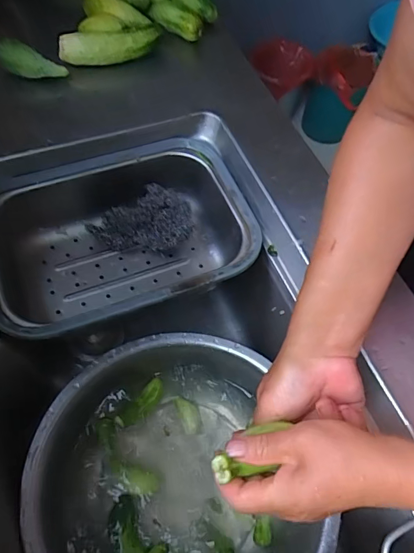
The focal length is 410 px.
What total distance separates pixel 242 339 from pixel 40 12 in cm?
62.4

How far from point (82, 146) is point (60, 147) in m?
0.028

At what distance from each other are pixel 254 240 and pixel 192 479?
1.011ft

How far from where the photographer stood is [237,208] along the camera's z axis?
1.757 ft

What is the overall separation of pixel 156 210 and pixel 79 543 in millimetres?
424

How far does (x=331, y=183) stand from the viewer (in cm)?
36.9

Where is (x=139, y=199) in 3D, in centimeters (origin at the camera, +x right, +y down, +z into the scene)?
(-9.7, -10.9, 58.6)

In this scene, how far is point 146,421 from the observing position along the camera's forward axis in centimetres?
52.5

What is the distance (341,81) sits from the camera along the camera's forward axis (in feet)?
5.693

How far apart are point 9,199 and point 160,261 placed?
0.690ft

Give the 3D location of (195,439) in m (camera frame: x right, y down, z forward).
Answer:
(-0.015, 0.213, 0.523)

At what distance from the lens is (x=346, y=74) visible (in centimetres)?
170.0

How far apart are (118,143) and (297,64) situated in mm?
1368

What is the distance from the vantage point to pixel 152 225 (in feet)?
1.857

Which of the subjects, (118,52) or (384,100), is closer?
(384,100)

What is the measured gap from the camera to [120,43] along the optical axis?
58.6 centimetres

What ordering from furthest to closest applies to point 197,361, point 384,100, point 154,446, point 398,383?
point 197,361 > point 154,446 > point 398,383 > point 384,100

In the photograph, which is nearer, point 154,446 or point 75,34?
point 154,446

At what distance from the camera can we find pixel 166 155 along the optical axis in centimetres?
57.3

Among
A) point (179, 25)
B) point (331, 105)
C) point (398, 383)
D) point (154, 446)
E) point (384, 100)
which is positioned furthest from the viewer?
point (331, 105)

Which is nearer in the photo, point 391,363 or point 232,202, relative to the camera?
point 391,363

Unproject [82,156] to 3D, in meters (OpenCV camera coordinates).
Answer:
(-0.163, -0.155, 0.536)

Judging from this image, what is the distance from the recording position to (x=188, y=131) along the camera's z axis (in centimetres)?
57.9
